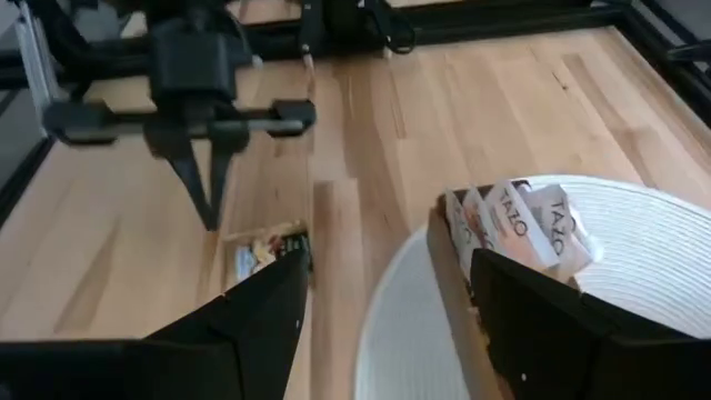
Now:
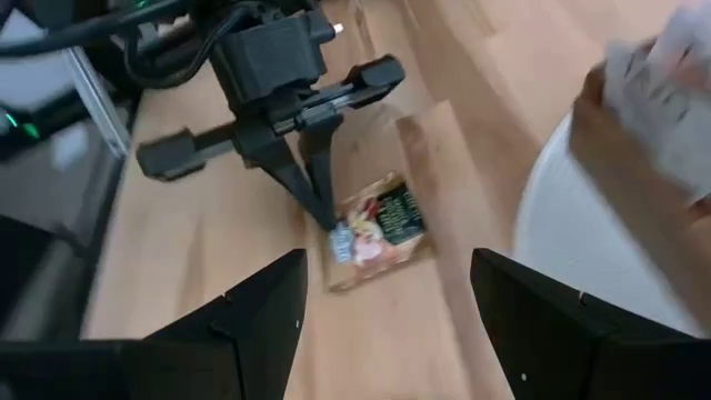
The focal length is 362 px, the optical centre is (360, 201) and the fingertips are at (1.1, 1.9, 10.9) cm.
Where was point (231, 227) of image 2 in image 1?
[147, 236]
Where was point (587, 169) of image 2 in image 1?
[432, 258]
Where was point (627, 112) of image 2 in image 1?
[453, 228]
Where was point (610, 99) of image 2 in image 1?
[448, 216]
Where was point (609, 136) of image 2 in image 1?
[442, 241]
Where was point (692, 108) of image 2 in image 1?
[472, 239]
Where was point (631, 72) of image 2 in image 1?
[454, 206]
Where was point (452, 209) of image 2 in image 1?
[336, 262]
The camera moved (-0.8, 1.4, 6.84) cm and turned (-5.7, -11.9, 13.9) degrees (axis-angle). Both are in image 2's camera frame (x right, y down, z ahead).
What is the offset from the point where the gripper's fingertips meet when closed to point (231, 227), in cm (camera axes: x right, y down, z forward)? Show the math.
Same point in image 1: (147, 236)
Lens distortion: small, but the parallax is too slight for a reliable depth
Estimated depth ≈ 31.2 cm
Right of the camera = (x - centre x) · depth / focal length = (231 - 360) · 31.2 / 362 = -11.1 cm
Down from the camera = (y - centre y) · depth / focal length = (227 - 201) · 31.2 / 362 = 2.2 cm
Offset = (right, down, depth) - fingertips = (-11.1, 2.2, 31.2) - (1.1, 1.9, 10.9) = (-12.2, 0.3, 20.3) cm
Between the fingers? no
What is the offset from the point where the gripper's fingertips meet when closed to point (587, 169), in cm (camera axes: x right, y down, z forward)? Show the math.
Same point in image 1: (432, 258)
Lens distortion: small
With the camera's turn undone = (432, 258) rotated by (5.7, 11.9, -13.9) degrees = (521, 195)
Parallax in x = 521 - 587 = -66 px
Pixels from centre = 521 - 360 = 161 px
Depth = (focal length · move right - pixels from centre · move ahead) / parallax = (362 · (-0.8) - 161 · 6.84) / (-66) = (-289.6 - 1101.24) / (-66) = -1390.84 / (-66) = 21.1 cm
Right of the camera = (x - centre x) · depth / focal length = (587 - 360) · 21.1 / 362 = 13.2 cm
Down from the camera = (y - centre y) · depth / focal length = (169 - 201) · 21.1 / 362 = -1.9 cm
Offset = (right, down, depth) - fingertips = (13.2, -1.9, 21.1) - (1.1, 1.9, 10.9) = (12.1, -3.8, 10.2) cm
Between the fingers? no
